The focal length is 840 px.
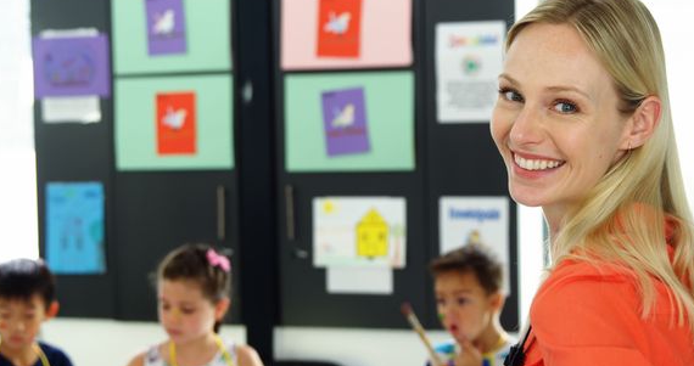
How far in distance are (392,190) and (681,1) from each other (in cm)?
115

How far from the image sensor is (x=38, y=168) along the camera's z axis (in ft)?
11.2

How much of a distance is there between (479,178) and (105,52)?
5.05 feet

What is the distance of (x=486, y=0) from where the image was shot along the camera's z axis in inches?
115

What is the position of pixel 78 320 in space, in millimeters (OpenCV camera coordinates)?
(-1084, 556, 3397)

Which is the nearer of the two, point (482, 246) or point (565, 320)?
point (565, 320)

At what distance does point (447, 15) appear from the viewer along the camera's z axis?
2940 mm

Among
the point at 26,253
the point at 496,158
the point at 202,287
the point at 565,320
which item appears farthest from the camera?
the point at 26,253

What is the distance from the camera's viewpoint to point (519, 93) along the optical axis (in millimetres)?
933

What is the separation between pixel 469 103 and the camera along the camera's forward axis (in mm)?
2938

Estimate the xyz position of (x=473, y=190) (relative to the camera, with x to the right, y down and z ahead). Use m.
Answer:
(0.45, 0.03, 2.96)

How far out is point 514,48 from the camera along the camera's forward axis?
93 centimetres

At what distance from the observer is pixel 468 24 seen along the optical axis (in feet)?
9.57

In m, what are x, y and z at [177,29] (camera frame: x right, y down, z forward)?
(-0.65, -0.58, 3.21)

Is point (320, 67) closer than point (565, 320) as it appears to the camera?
No

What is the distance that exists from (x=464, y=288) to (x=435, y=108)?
0.86 metres

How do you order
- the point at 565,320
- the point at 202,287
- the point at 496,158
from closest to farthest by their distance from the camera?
the point at 565,320 → the point at 202,287 → the point at 496,158

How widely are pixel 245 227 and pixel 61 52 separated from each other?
104 centimetres

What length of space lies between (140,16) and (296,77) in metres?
0.67

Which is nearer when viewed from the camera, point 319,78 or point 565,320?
point 565,320

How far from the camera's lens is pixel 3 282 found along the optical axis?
2367 mm

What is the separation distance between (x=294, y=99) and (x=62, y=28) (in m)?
1.01

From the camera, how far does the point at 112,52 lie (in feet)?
10.8
